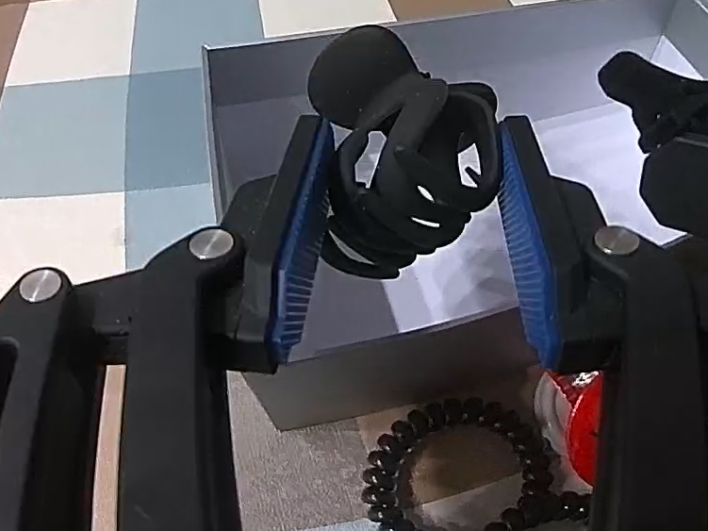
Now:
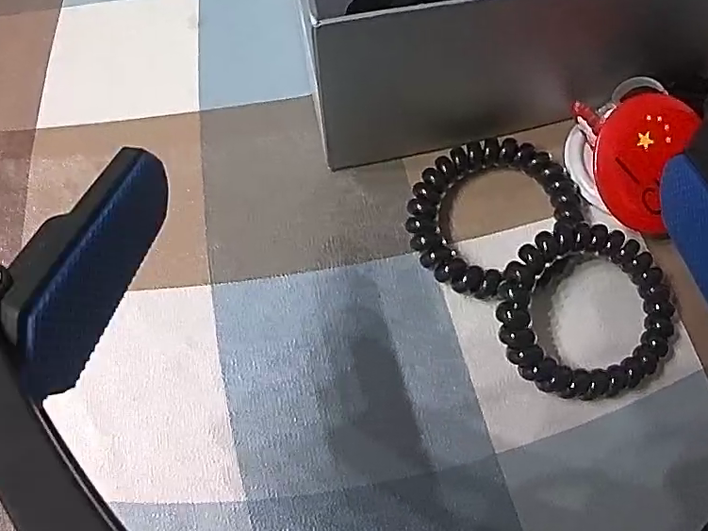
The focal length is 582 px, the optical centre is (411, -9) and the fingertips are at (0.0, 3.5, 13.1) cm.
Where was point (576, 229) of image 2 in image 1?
[544, 499]
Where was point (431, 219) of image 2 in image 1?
[388, 490]
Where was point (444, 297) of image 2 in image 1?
out of view
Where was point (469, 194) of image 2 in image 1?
[431, 453]
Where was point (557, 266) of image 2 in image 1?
out of view
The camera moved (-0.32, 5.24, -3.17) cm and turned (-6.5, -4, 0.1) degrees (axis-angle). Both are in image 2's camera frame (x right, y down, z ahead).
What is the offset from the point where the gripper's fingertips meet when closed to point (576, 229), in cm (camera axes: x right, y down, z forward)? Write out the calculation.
Same point in image 1: (544, 499)
Lens distortion: too large to triangulate
Depth ≈ 14.5 cm
Right of the camera ≈ 4.5 cm
Down from the camera ≈ 6.5 cm
From the fingertips = (right, down, depth) − fingertips = (4.5, 6.5, 14.5) − (0.0, 3.5, 13.1) = (4.5, 3.0, 1.4) cm
If I closed now, would that point be between the fingertips? no
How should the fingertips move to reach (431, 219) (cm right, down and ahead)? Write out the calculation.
Same point in image 1: (388, 490)
Lens distortion: too large to triangulate
Depth ≈ 15.6 cm
Right of the camera ≈ 0.5 cm
Down from the camera ≈ 6.5 cm
From the fingertips = (right, down, depth) − fingertips = (0.5, 6.5, 15.6) − (0.0, 3.5, 13.1) = (0.5, 3.0, 2.5) cm
If I closed now, would that point be between the fingertips? no
